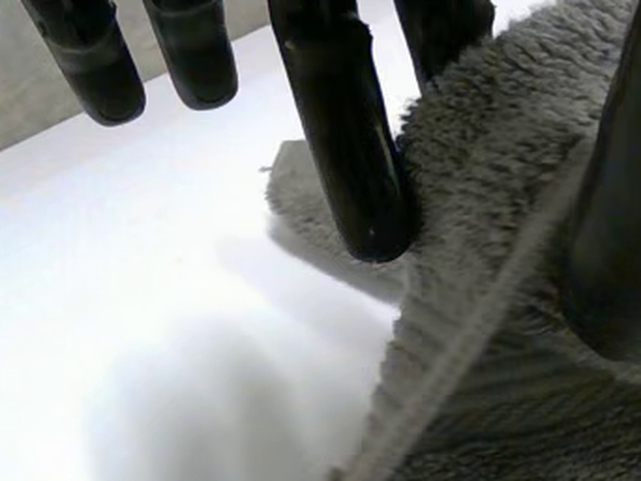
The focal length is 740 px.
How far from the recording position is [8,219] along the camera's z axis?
0.44 meters

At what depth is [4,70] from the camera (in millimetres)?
640

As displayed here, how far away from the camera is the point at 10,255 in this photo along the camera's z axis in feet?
1.31

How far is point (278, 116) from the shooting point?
0.48 m

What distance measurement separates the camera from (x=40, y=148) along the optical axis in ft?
1.94

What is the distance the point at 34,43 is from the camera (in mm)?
644

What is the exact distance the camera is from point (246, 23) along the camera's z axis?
2.319 ft

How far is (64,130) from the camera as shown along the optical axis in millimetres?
617
